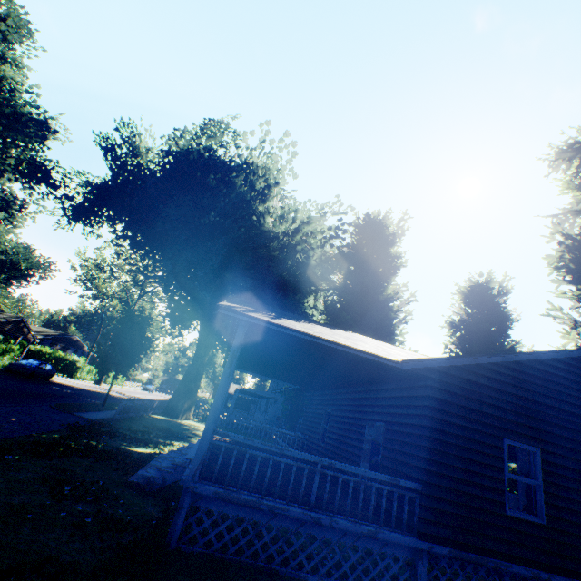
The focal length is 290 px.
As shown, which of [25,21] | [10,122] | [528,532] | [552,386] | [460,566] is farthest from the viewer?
[10,122]

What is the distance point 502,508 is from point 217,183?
83.6ft

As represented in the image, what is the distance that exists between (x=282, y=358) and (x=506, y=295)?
22107mm

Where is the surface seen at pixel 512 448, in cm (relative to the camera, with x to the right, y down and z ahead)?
(1148, 820, 1503)

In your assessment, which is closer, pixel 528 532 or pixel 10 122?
pixel 528 532

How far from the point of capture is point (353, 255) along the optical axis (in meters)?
25.1

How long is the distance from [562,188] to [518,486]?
60.0 ft

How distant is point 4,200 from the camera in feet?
88.0

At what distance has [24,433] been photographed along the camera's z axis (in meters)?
9.70

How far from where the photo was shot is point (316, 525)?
5.91 meters

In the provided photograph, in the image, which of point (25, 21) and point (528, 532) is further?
point (25, 21)

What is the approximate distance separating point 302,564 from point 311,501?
142 cm

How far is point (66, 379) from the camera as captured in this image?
125 feet

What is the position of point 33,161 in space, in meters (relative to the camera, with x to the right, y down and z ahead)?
(-23.77, -11.95, 26.83)

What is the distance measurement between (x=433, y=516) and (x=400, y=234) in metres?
21.7

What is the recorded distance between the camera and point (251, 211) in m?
28.4

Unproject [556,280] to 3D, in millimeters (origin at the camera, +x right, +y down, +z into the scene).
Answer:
(13543, -484, 14766)

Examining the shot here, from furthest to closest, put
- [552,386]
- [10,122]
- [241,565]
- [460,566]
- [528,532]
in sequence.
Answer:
[10,122] > [552,386] > [528,532] > [460,566] > [241,565]

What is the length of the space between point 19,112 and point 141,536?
33873 mm

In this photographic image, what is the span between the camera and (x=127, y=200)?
29781mm

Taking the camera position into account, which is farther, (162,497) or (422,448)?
(162,497)

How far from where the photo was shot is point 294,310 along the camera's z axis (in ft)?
88.9

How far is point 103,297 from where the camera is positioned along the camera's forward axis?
156 feet
